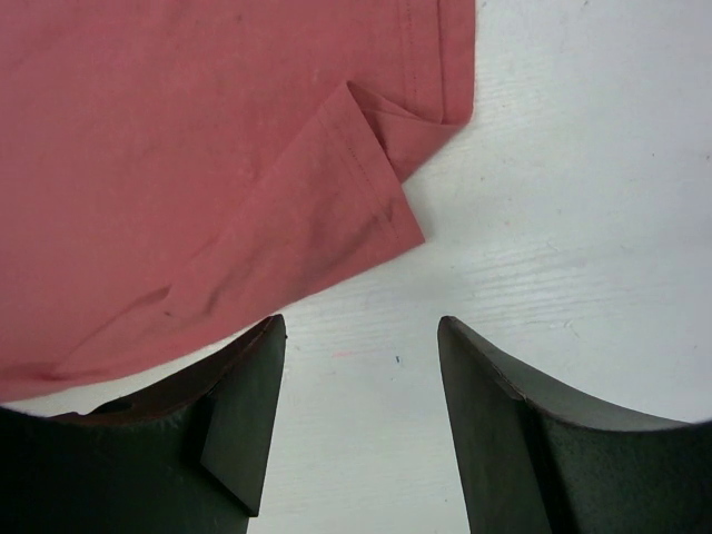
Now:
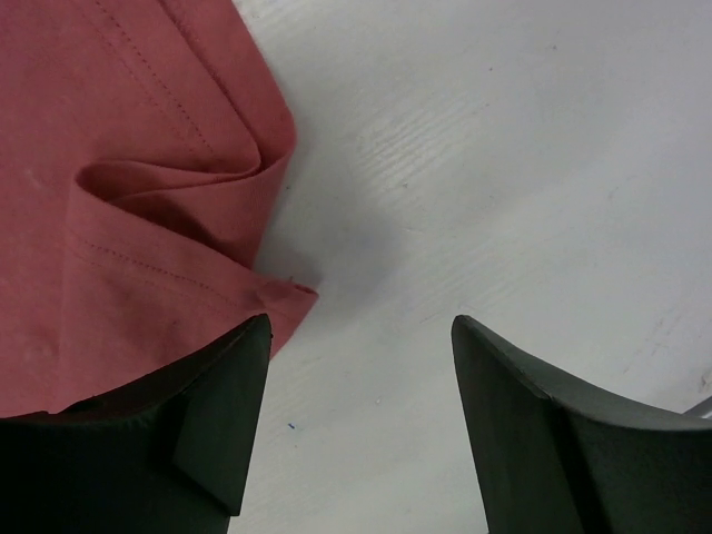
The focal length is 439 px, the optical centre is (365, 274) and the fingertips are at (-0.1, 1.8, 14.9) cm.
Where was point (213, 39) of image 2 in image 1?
[453, 48]
